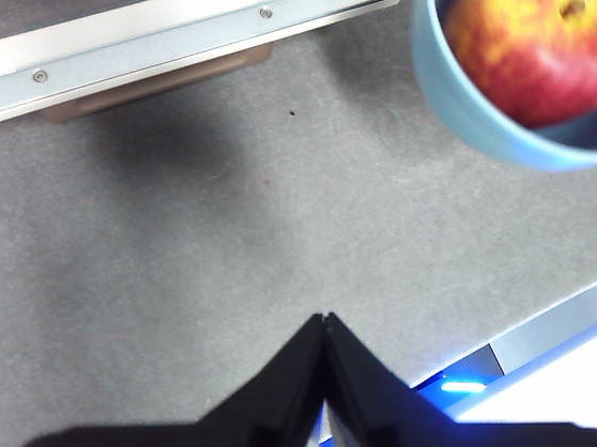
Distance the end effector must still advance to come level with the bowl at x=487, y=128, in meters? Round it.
Roughly 0.13 m.

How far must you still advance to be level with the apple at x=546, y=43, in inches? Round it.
Roughly 5 in.

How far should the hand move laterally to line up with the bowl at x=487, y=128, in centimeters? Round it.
Right: 8 cm.

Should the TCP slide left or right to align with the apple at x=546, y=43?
Right.

